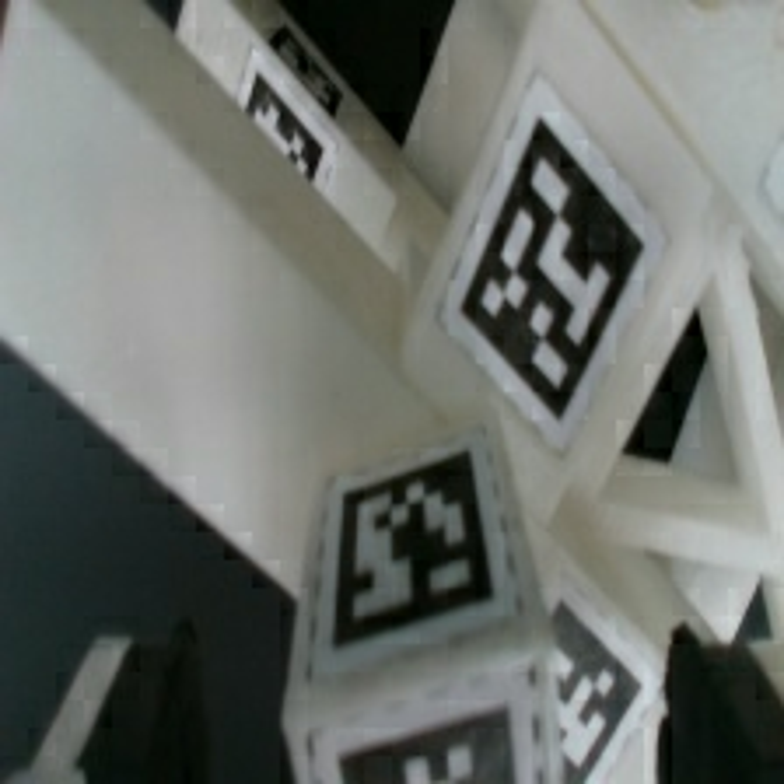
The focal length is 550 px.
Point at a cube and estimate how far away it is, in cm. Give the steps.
Position in the image: (421, 642)
Opposite edges: (302, 605), (540, 605)
Apparent span = 540 − 302 = 238 px
Physical span ≈ 2.9 cm
Depth = focal length × physical span ÷ apparent span = 550 × 2.9 ÷ 238 = 6.7 cm
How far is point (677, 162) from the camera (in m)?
0.08
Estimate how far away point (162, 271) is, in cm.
8.1
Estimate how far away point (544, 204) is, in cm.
8.0
